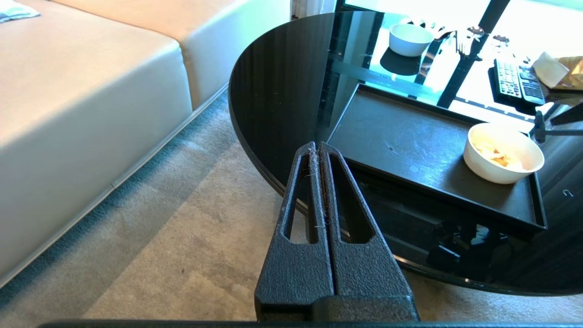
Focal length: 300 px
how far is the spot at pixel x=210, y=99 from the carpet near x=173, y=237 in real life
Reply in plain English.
Going straight from the carpet near x=173, y=237 to the spot at pixel x=210, y=99 covers 54.3 cm.
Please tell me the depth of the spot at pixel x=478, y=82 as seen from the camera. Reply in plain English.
The distance from the camera to the spot at pixel x=478, y=82 comes out to 74.8 cm.
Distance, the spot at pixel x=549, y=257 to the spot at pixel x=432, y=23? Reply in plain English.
A straight line from the spot at pixel x=549, y=257 to the spot at pixel x=432, y=23 would be 84.5 cm long.
